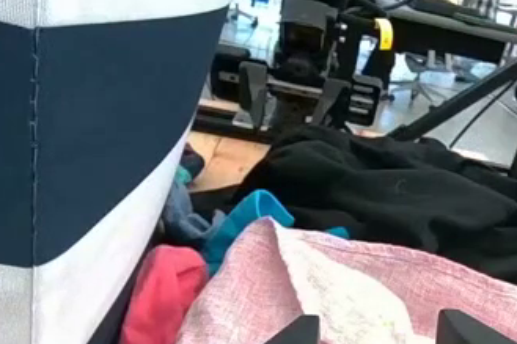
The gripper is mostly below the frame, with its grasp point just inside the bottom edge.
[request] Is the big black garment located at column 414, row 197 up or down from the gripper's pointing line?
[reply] Move down.
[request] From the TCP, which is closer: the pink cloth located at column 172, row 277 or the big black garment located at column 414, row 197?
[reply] It would be the pink cloth.
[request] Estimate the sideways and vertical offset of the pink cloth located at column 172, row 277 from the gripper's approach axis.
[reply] Move 11.0 cm to the left and 6.5 cm down.
